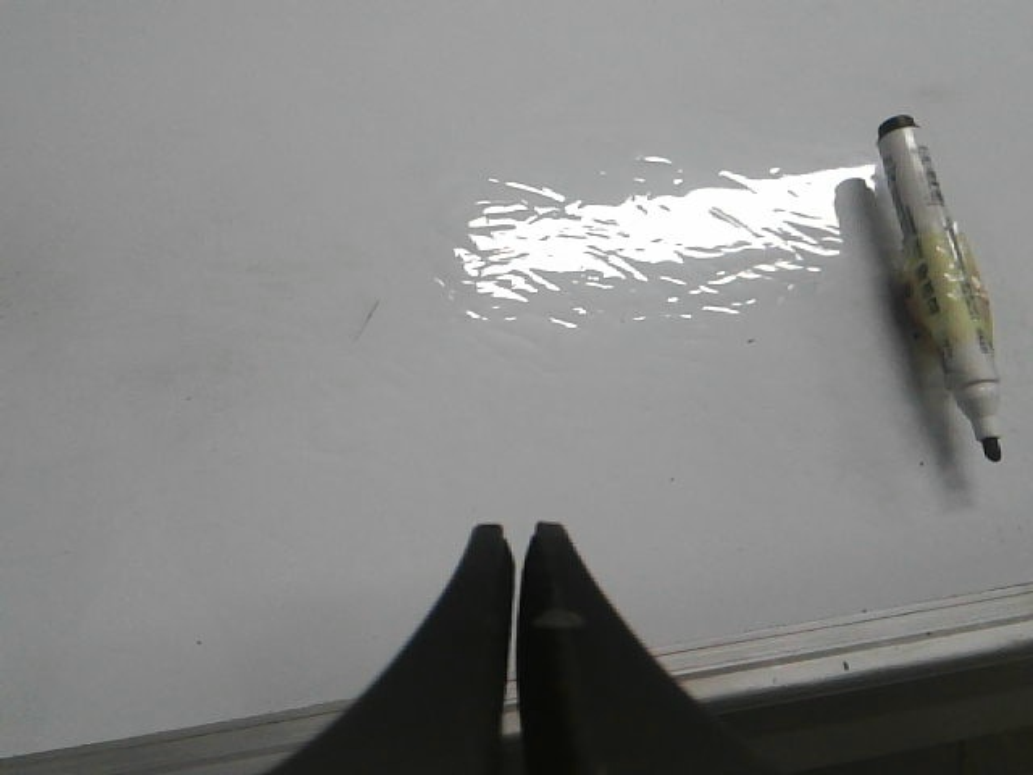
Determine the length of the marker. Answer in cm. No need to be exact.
around 12 centimetres

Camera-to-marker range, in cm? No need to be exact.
around 28 centimetres

